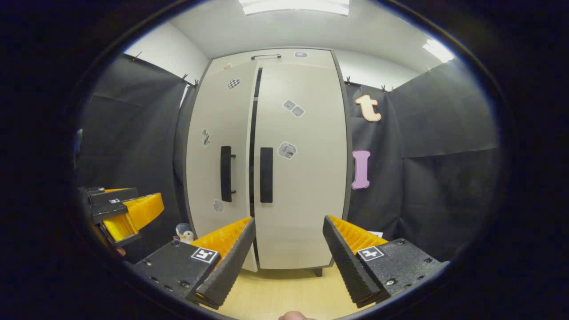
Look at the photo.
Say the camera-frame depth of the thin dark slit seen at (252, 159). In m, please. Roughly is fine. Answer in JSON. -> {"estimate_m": 0.35}
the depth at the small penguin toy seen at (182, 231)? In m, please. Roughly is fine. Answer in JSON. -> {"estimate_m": 0.44}
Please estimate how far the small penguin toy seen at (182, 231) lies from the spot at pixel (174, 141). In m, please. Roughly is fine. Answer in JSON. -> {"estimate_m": 0.75}
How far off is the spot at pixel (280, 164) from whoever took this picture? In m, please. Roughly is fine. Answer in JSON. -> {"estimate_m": 0.36}
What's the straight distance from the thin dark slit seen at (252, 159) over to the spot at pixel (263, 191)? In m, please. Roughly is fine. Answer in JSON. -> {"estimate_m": 0.09}
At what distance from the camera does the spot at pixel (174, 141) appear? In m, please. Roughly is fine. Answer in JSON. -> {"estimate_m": 0.82}
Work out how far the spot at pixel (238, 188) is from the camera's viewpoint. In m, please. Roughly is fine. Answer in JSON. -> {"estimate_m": 0.34}
